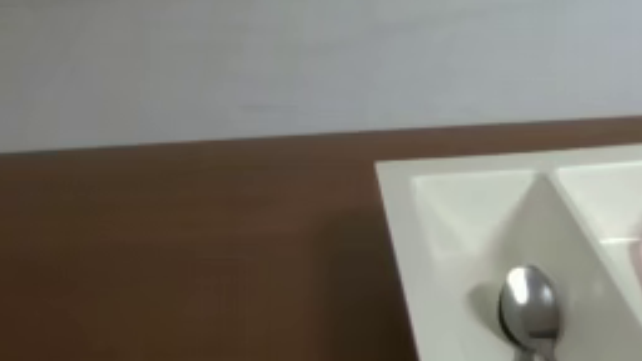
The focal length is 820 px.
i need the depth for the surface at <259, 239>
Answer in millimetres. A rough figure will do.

Close to 490 millimetres.

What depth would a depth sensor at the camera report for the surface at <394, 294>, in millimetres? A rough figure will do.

I'd say 428 millimetres.

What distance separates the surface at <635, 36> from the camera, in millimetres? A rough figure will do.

Depth: 603 millimetres.

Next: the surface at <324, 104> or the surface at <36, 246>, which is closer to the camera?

Pretty sure it's the surface at <36, 246>.

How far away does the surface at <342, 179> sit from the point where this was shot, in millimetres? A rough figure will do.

It's 558 millimetres away.

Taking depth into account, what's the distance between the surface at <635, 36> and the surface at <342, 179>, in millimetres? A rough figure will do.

Straight line: 246 millimetres.

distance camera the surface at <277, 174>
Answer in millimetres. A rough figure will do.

572 millimetres or so.

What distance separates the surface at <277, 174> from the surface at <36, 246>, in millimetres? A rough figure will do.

Roughly 166 millimetres.

